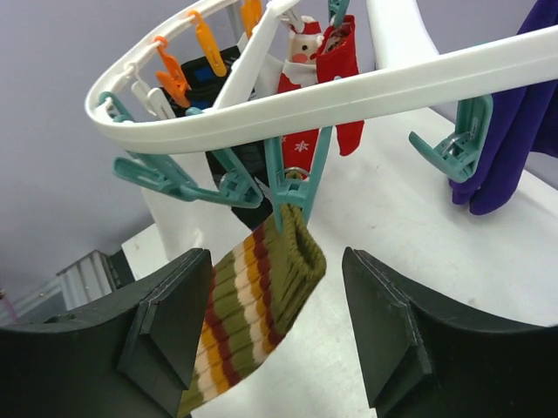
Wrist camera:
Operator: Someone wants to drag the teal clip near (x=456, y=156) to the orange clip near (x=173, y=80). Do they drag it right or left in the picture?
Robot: Left.
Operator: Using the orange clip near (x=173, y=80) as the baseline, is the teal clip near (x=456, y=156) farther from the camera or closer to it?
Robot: Closer.
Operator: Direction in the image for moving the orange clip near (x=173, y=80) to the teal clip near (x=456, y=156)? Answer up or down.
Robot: Down.
